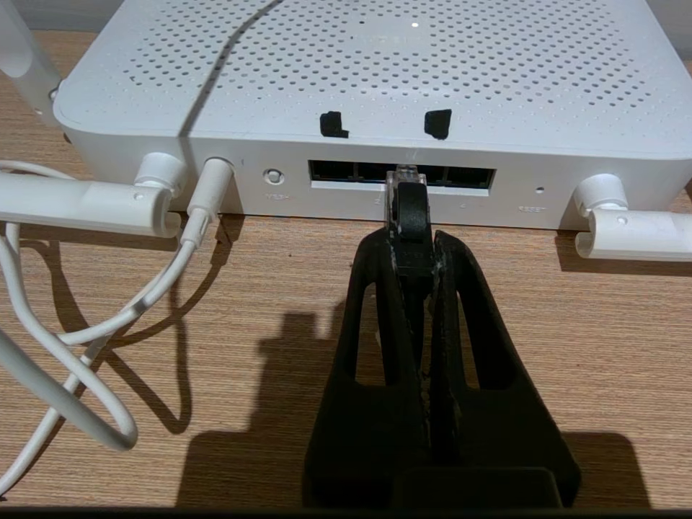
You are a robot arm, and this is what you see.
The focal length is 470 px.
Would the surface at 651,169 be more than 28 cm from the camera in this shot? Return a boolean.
false

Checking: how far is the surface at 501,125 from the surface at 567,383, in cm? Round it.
9 cm

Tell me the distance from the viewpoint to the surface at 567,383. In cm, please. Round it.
14 cm

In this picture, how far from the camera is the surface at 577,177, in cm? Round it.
15 cm

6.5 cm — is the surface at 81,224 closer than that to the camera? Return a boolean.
false

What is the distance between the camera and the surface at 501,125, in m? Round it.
0.15 m

